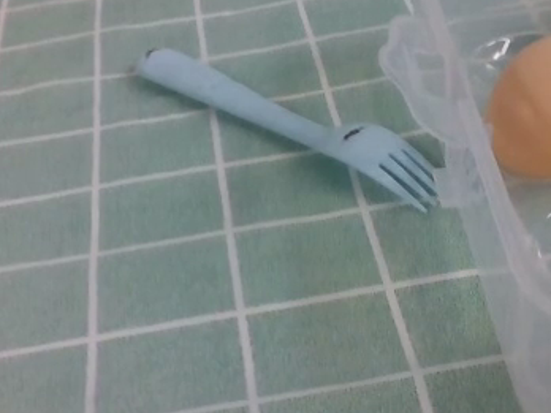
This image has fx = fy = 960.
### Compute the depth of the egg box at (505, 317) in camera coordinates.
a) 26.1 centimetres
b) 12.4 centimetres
a) 26.1 centimetres

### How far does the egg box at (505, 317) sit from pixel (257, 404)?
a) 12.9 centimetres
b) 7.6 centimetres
b) 7.6 centimetres

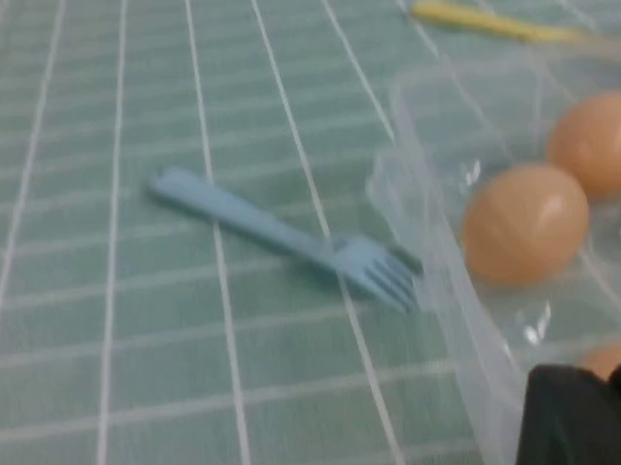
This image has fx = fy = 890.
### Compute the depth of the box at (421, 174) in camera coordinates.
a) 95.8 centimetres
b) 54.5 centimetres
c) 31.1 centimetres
c) 31.1 centimetres

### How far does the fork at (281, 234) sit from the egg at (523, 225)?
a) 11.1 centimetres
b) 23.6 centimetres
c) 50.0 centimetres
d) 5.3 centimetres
a) 11.1 centimetres

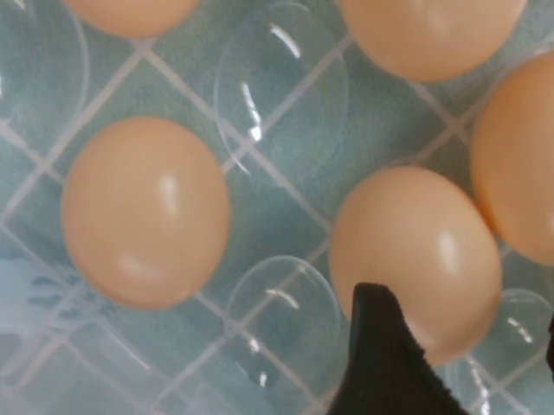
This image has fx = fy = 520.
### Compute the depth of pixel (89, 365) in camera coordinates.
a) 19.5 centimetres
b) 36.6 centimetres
a) 19.5 centimetres

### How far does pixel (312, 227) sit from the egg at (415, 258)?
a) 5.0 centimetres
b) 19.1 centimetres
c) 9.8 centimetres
a) 5.0 centimetres

